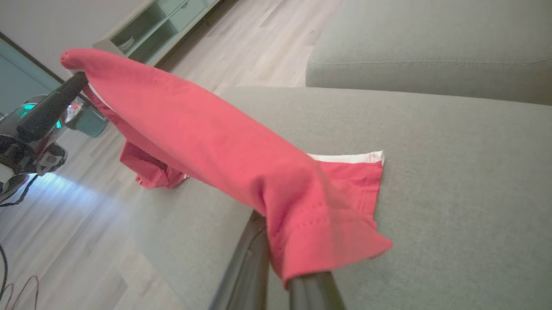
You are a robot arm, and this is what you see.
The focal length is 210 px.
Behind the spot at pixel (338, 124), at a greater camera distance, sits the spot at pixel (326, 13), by 1064 mm.
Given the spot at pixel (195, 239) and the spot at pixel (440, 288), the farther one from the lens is the spot at pixel (195, 239).
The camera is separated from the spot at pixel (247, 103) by 583 mm.
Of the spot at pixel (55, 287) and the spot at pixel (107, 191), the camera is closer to the spot at pixel (55, 287).
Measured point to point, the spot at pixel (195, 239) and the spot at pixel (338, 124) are 353 mm apart.
